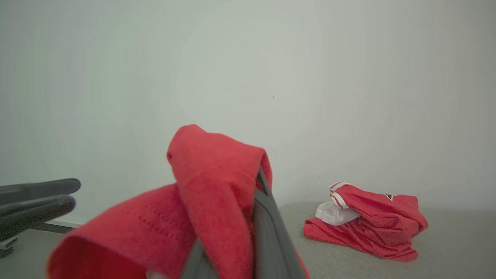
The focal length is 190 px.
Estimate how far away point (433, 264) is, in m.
0.292
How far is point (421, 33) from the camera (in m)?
0.480
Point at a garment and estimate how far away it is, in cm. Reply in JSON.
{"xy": [379, 233], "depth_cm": 30.7}
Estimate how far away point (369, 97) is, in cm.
54.5
